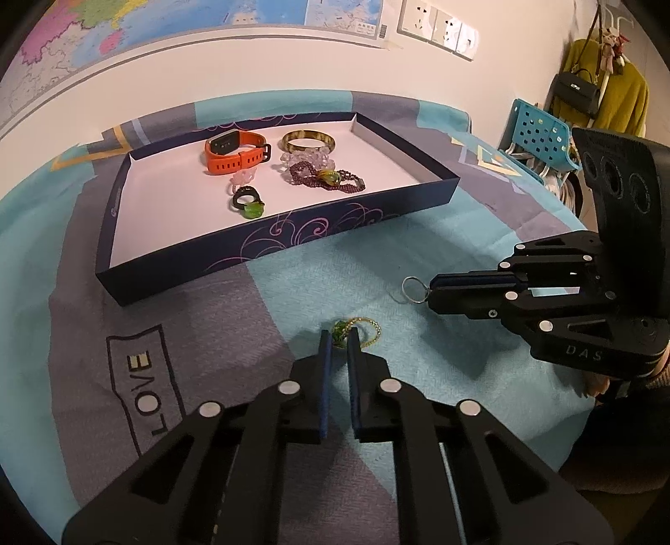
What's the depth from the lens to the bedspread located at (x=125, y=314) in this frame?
0.116 meters
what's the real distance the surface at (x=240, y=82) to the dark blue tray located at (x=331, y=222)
0.294 meters
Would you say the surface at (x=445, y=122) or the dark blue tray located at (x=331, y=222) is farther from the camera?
The surface at (x=445, y=122)
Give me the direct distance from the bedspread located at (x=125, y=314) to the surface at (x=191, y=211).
0.097 meters
